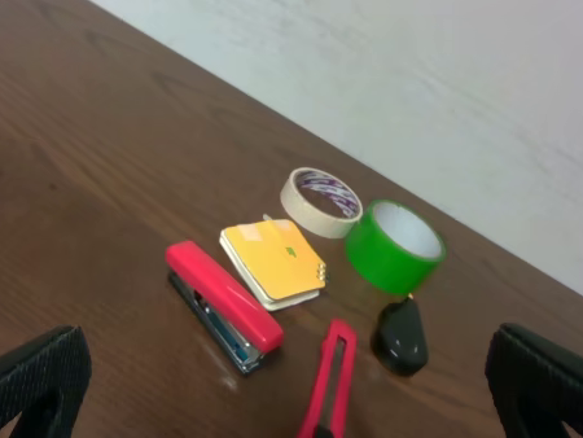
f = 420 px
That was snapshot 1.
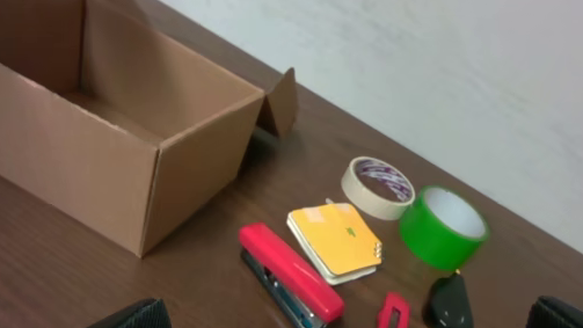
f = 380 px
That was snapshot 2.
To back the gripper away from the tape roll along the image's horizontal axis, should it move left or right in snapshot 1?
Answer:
left
